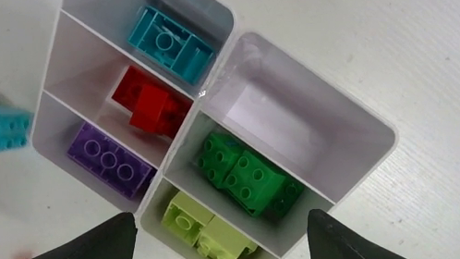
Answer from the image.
(1) If the picture were rotated 270 degrees clockwise, would the purple brick at (127, 174) appear above or below the stored green brick at (223, 243)?
a: above b: below
Solution: b: below
(2) From the camera's view, to sweep the purple brick at (127, 174) away from the gripper, do you sweep to the right?
a: yes b: no
Solution: b: no
